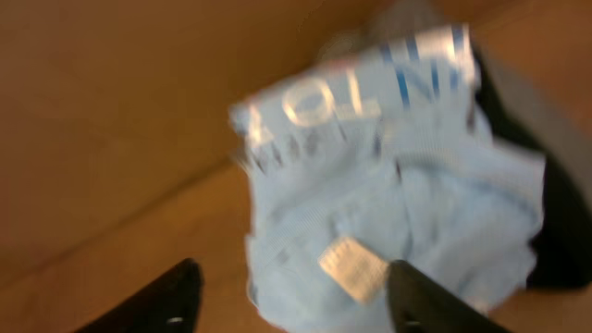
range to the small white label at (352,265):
20.3 cm
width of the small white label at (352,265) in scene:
4.1 cm
